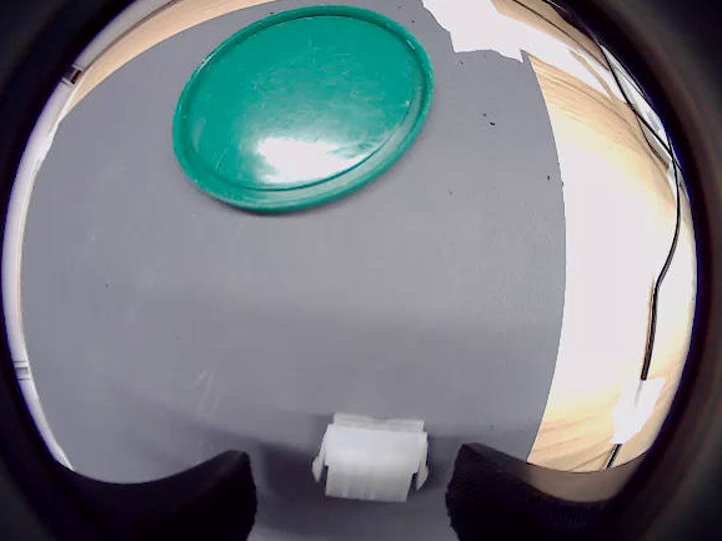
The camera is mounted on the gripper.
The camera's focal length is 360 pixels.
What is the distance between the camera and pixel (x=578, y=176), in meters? 0.086
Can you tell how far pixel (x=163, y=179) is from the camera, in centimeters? 9.8
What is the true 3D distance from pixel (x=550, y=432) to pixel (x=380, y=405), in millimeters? 59
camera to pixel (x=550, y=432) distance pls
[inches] 3.2
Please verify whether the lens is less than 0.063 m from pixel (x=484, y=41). Nope.
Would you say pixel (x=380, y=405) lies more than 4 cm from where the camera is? Yep.
